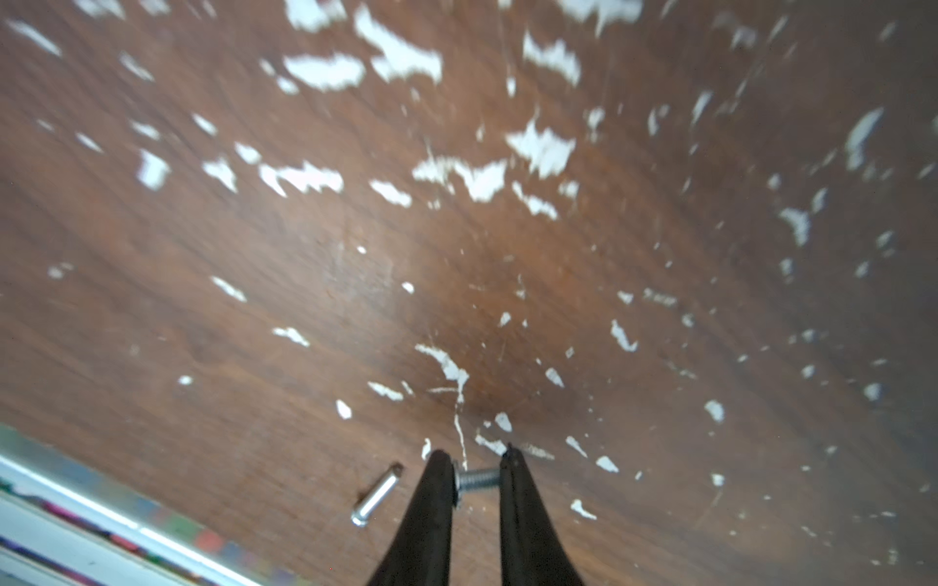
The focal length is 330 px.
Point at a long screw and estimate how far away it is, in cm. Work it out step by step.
Position in the image: (378, 495)
Endpoints: (354, 524), (398, 463)
Size in pixels = sqrt((398 - 354)**2 + (524 - 463)**2) = 75 px
Real size ~ 2.5 cm
Distance from the camera = focal length * real size / size in pixels = 330 * 2.5 / 75 = 11.0 cm
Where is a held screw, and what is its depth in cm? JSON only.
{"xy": [477, 479], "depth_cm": 11.3}
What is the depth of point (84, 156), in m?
0.09
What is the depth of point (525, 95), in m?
0.08
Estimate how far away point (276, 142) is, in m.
0.09
